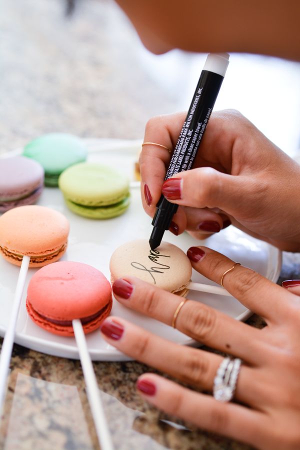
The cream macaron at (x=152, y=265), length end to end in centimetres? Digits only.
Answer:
4.3
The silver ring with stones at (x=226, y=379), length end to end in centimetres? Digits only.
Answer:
2.0
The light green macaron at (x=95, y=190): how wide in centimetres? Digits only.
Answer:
4.7
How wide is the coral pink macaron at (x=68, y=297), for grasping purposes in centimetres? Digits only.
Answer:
4.2
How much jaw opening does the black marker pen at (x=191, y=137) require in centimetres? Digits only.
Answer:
1.2
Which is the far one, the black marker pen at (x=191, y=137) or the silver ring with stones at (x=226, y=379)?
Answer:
black marker pen
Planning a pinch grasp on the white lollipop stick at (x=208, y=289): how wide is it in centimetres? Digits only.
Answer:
0.4
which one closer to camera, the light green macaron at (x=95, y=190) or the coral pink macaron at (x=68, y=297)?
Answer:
coral pink macaron
